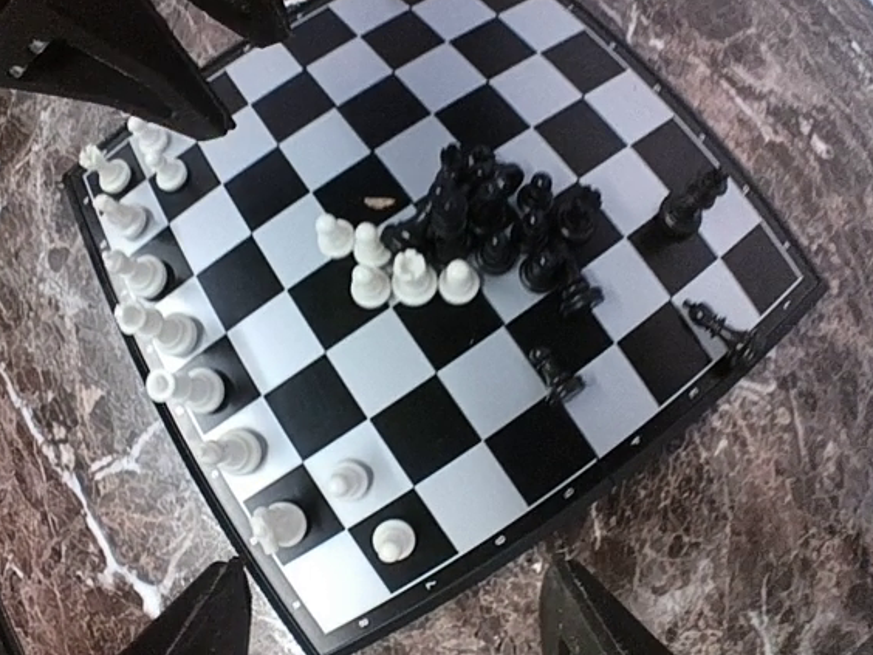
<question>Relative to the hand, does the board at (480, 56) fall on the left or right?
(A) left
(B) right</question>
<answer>B</answer>
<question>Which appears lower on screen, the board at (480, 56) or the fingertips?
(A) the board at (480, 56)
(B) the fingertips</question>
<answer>B</answer>
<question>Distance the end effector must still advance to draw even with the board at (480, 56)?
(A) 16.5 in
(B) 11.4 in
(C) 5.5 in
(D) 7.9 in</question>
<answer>D</answer>
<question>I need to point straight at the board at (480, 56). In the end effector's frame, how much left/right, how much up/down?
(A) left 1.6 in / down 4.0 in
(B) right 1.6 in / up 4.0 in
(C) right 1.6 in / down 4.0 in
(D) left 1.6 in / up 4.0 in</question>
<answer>B</answer>
